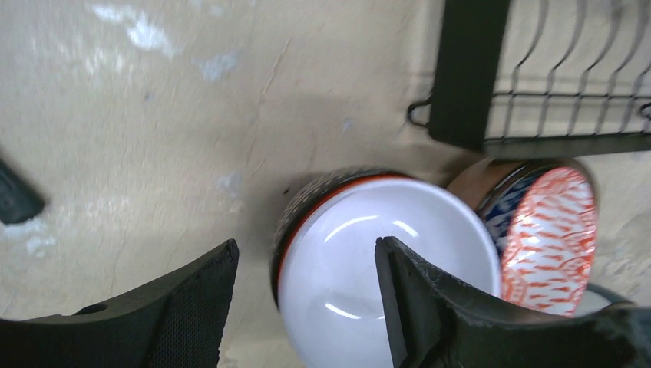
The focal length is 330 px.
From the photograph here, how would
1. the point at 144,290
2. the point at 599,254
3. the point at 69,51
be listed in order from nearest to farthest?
1. the point at 144,290
2. the point at 69,51
3. the point at 599,254

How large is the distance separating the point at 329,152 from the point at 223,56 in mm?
88

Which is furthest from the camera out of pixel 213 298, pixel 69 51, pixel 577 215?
pixel 577 215

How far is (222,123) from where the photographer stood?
0.636 ft

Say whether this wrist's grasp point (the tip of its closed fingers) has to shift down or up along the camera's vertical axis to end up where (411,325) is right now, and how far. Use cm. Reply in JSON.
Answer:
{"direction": "down", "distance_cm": 1.9}

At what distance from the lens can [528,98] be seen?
0.27 metres

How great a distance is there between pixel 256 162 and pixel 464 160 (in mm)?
167

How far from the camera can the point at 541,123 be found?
286mm

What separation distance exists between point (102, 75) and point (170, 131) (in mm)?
41

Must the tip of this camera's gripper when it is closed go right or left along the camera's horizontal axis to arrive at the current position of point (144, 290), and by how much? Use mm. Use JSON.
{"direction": "left", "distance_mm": 42}

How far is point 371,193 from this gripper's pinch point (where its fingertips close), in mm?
40

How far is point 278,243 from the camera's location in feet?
0.56

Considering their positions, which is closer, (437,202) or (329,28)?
(437,202)

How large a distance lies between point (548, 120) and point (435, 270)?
0.26 metres

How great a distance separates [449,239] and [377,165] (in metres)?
0.08

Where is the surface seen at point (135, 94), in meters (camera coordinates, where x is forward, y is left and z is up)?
(0.174, 0.104, 0.049)

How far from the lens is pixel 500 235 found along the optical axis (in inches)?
7.34

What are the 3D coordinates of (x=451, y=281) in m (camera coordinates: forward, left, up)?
(0.094, -0.035, -0.027)

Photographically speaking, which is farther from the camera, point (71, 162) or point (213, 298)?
point (71, 162)

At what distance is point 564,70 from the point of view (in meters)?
0.28

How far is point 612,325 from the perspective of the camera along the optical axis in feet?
0.12

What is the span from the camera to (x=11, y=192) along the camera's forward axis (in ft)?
0.53

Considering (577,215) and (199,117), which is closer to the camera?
(199,117)

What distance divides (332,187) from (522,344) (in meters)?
0.12

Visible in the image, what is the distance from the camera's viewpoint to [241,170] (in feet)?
0.68

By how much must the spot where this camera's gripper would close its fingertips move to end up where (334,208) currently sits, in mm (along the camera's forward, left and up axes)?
(28, -10, 13)

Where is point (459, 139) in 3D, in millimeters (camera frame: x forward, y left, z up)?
(185, -73, 27)
